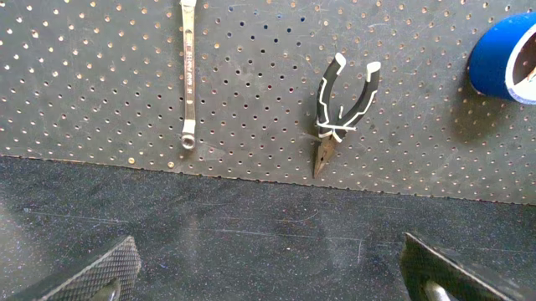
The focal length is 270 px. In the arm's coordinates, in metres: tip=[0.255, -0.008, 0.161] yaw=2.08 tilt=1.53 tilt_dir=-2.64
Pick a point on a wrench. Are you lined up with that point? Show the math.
Wrench: pixel (188, 75)
Spot straight below the gripper: below the image
Error right in the image ≈ -0.099 m
Error up in the image ≈ 0.236 m
Image right, in the arm's axes = (cos(yaw), sin(yaw)) = (cos(2.08), sin(2.08)) = (-0.487, 0.873)
Image up, in the arm's axes = (-sin(yaw), cos(yaw)) = (-0.873, -0.487)
Move = error right · image right + error up · image up = -0.099 · (-0.487, 0.873) + 0.236 · (-0.873, -0.487) = (-0.158, -0.201) m
Target = tip + move = (0.255, -0.008) + (-0.158, -0.201) = (0.097, -0.209) m
Distance to move = √((-0.158)² + (-0.201)²) = 0.256 m
Lined up (within 0.02 m)? 0.256 ≥ 0.02, so no
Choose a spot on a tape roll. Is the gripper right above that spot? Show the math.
Tape roll: pixel (507, 58)
Spot straight below the gripper: below the image
Error right in the image ≈ 0.226 m
Error up in the image ≈ 0.233 m
Image right, in the arm's axes = (cos(yaw), sin(yaw)) = (cos(2.08), sin(2.08)) = (-0.487, 0.873)
Image up, in the arm's axes = (-sin(yaw), cos(yaw)) = (-0.873, -0.487)
Move = error right · image right + error up · image up = 0.226 · (-0.487, 0.873) + 0.233 · (-0.873, -0.487) = (-0.313, 0.084) m
Target = tip + move = (0.255, -0.008) + (-0.313, 0.084) = (-0.058, 0.076) m
Distance to move = √((-0.313)² + 0.084²) = 0.324 m
Lined up (within 0.02 m)? 0.324 ≥ 0.02, so no
